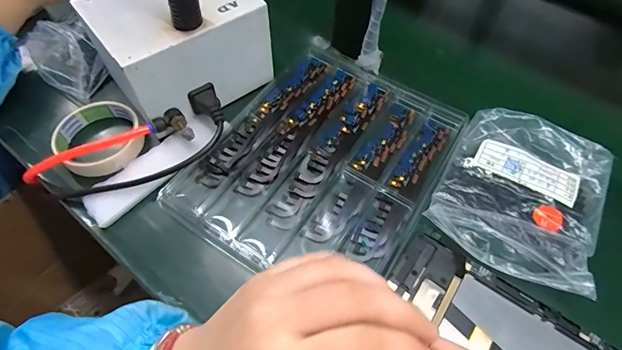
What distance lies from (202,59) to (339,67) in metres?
0.172

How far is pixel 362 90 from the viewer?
44.6 centimetres

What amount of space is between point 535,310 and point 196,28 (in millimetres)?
381

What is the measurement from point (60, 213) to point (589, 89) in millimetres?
1410

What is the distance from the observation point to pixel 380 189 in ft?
1.230

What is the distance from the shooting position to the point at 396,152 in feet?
1.331

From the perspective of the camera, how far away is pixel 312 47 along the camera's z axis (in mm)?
477

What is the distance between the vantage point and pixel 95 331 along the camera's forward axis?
0.668ft

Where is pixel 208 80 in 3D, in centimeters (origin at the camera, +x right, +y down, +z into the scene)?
(-10.8, -10.0, 39.4)

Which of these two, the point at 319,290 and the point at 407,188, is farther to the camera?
the point at 407,188

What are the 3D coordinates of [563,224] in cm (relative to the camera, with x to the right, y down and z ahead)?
(23.8, 4.6, 35.2)

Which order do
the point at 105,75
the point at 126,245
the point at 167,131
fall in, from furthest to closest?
the point at 105,75 > the point at 167,131 > the point at 126,245

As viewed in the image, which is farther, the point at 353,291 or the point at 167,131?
the point at 167,131

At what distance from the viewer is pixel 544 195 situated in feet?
1.185

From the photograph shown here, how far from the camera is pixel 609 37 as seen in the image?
1069mm

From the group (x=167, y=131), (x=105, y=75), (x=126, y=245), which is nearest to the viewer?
(x=126, y=245)

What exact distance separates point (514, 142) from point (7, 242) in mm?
763

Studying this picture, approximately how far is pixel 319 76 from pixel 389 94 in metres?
0.087

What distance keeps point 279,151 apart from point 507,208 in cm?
23.2

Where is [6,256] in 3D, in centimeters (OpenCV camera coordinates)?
(-51.0, 13.6, 62.6)

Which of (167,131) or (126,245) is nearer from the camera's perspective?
(126,245)

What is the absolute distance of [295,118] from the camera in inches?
16.28

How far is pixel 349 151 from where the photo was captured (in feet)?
1.293
